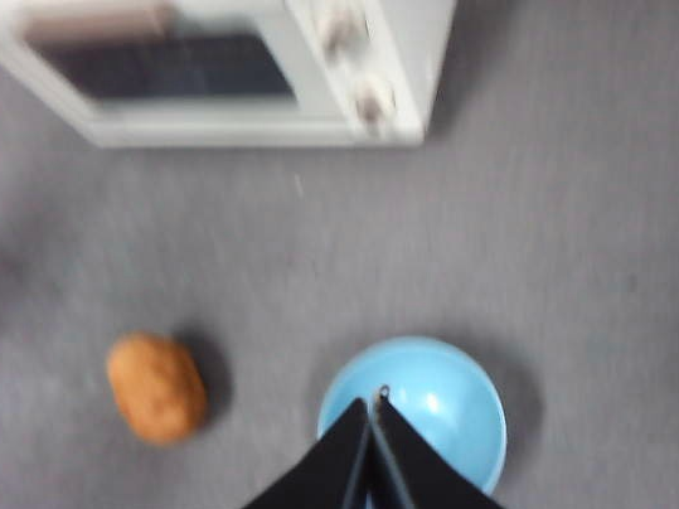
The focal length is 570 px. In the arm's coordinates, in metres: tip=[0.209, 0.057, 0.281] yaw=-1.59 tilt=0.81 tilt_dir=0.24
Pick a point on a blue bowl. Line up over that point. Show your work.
Blue bowl: pixel (442, 391)
Where the gripper would land: (477, 497)
Error right in the picture: about -0.017 m
Error up in the picture: about 0.068 m
Picture right, in the arm's axes = (cos(yaw), sin(yaw)) = (cos(-1.59), sin(-1.59)) = (-0.019, -1.000)
Picture up, in the arm's axes = (-sin(yaw), cos(yaw)) = (1.000, -0.019)
Move = error right * picture right + error up * picture up = -0.017 * (-0.019, -1.000) + 0.068 * (1.000, -0.019) = (0.068, 0.016) m
Goal = tip + move = (0.209, 0.057) + (0.068, 0.016) = (0.277, 0.073) m
Length of the move = sqrt(0.068^2 + 0.016^2) = 0.070 m
Lined up before the move (within 0.02 m)? 0.070 >= 0.02, so no
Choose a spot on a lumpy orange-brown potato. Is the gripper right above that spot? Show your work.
Lumpy orange-brown potato: pixel (159, 391)
Where the gripper would land: (477, 497)
Error right in the picture: about -0.223 m
Error up in the picture: about 0.073 m
Picture right, in the arm's axes = (cos(yaw), sin(yaw)) = (cos(-1.59), sin(-1.59)) = (-0.019, -1.000)
Picture up, in the arm's axes = (-sin(yaw), cos(yaw)) = (1.000, -0.019)
Move = error right * picture right + error up * picture up = -0.223 * (-0.019, -1.000) + 0.073 * (1.000, -0.019) = (0.077, 0.222) m
Goal = tip + move = (0.209, 0.057) + (0.077, 0.222) = (0.286, 0.279) m
Length of the move = sqrt(0.077^2 + 0.222^2) = 0.235 m
Lined up (within 0.02 m)? 0.235 >= 0.02, so no
